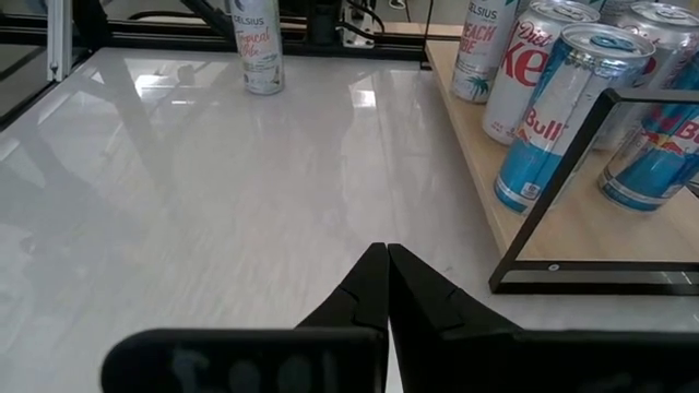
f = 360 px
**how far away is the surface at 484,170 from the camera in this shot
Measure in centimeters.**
32.5 cm

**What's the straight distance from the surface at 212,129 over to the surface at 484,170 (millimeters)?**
314 mm

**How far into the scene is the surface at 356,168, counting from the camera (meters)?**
0.389 m

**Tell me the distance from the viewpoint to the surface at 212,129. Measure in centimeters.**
42.7 cm

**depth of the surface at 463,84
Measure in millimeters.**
406 mm

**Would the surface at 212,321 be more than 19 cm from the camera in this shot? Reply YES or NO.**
YES

